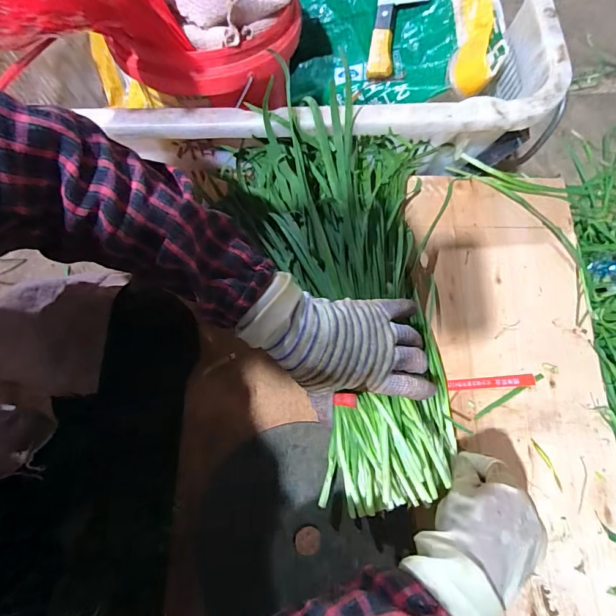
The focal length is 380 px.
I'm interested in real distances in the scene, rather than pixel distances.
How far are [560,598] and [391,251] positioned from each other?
372 mm

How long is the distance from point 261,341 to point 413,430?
0.157m

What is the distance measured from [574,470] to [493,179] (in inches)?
13.42

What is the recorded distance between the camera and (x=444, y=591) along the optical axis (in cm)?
23.8

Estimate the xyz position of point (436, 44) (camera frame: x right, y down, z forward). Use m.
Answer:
(0.162, -0.333, 0.476)

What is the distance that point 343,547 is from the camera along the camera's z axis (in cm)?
36.3

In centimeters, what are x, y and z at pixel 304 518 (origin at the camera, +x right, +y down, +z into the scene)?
(-0.4, 21.0, 37.5)

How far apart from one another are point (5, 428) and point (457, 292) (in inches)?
18.49

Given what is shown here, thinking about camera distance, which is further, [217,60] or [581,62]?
[581,62]

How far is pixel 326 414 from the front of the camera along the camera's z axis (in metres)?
0.368

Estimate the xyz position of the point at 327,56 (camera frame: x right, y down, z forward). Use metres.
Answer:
(0.027, -0.353, 0.530)

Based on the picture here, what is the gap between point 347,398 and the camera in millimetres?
340

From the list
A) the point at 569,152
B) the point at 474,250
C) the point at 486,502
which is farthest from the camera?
the point at 569,152

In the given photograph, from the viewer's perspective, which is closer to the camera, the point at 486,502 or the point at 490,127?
the point at 486,502

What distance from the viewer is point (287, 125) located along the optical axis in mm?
388

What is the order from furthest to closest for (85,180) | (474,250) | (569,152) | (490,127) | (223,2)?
(569,152), (474,250), (490,127), (223,2), (85,180)

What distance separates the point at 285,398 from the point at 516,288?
0.297 m

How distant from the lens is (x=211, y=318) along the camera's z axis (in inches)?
11.93

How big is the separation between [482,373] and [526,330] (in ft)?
0.240

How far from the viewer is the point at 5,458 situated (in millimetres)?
327

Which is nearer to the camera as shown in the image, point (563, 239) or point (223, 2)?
point (223, 2)

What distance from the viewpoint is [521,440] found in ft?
1.308

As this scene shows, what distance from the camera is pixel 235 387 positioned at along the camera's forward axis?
41.1 cm
